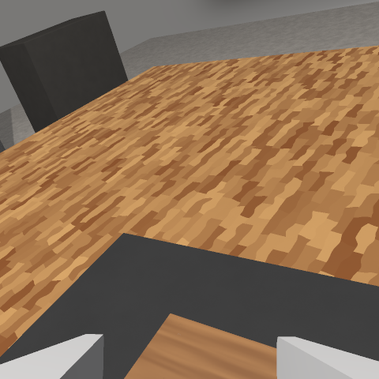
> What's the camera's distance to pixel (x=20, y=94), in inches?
It's about 85.8 inches away.
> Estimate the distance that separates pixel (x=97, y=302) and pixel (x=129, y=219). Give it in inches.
roughly 4.3 inches
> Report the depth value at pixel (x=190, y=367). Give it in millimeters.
Approximately 172 millimeters.
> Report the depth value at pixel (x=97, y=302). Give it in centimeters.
Roughly 30.2 centimeters from the viewpoint.
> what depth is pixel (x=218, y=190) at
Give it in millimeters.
About 399 millimeters.
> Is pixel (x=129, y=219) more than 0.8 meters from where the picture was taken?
Nope.
